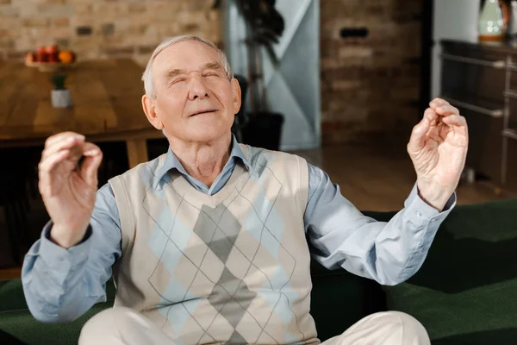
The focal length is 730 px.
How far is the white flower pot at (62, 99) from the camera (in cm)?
338.3
